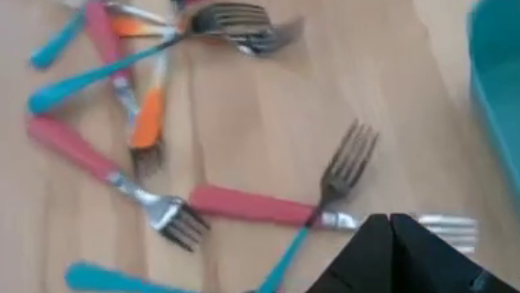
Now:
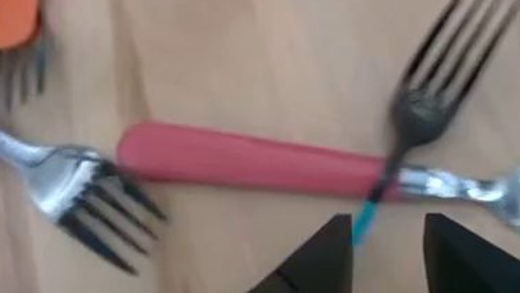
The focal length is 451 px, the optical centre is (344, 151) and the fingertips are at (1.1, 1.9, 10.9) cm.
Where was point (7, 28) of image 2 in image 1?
[145, 139]
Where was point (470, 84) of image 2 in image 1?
[361, 171]
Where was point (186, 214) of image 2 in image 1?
[220, 229]
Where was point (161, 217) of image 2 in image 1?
[208, 230]
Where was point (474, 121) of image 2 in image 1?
[367, 187]
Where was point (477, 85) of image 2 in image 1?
[364, 171]
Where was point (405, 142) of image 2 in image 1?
[325, 199]
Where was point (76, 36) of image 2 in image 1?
[176, 143]
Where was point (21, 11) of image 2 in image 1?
[152, 131]
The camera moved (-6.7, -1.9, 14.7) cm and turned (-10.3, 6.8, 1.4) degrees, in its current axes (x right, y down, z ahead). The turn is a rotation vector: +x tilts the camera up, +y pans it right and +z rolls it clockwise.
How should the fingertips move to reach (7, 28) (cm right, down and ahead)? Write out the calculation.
Match in image 1: (145, 139)
Lens distortion: small
Without the rotation = (145, 139) rotated by (10.3, -6.8, -1.4) degrees = (71, 59)
Shift in x = 71 - 7 = 64 px
Pixels from centre = 71 - 344 = -273 px
Depth = (focal length · move right - pixels from centre · move ahead) / shift = (451 · (-6.7) - (-273) · 14.7) / 64 = (-3021.7 - (-4013.1)) / 64 = 991.4 / 64 = 15.5 cm
Right of the camera ≈ -11.8 cm
Down from the camera ≈ -4.3 cm
From the fingertips = (right, down, depth) - fingertips = (-11.8, -4.3, 15.5) - (1.1, 1.9, 10.9) = (-12.9, -6.2, 4.6) cm
Between the fingers? no
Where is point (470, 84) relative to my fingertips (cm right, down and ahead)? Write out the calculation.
Match in image 1: (361, 171)
Lens distortion: small
Without the rotation = (361, 171) rotated by (10.3, -6.8, -1.4) degrees = (307, 90)
Shift in x = 307 - 470 = -163 px
Pixels from centre = 307 - 344 = -37 px
Depth = (focal length · move right - pixels from centre · move ahead) / shift = (451 · (-6.7) - (-37) · 14.7) / (-163) = (-3021.7 - (-543.9)) / (-163) = -2477.8 / (-163) = 15.2 cm
Right of the camera = (x - centre x) · depth / focal length = (470 - 344) · 15.2 / 451 = 4.2 cm
Down from the camera = (y - centre y) · depth / focal length = (84 - 151) · 15.2 / 451 = -2.3 cm
From the fingertips = (right, down, depth) - fingertips = (4.2, -2.3, 15.2) - (1.1, 1.9, 10.9) = (3.1, -4.2, 4.3) cm
Between the fingers? no
